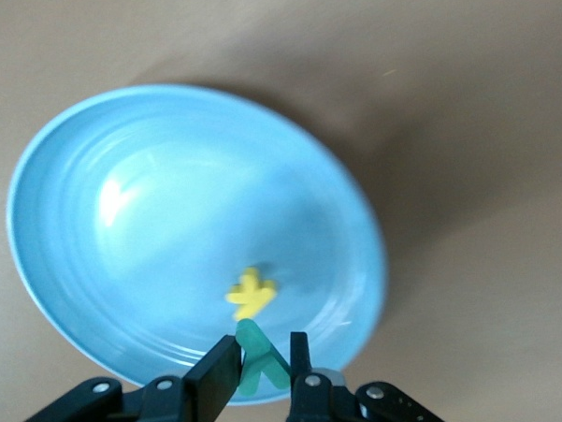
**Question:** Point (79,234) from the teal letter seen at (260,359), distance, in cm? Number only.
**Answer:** 12.8

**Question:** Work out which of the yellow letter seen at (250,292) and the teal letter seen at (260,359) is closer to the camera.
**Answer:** teal letter

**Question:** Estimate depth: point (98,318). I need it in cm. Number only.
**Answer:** 22.2

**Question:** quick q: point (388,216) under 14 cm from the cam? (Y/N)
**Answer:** N.

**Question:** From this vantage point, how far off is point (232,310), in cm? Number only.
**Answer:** 21.7

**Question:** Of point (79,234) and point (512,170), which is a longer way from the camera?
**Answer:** point (79,234)

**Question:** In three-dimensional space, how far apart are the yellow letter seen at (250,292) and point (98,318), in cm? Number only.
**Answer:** 9.9

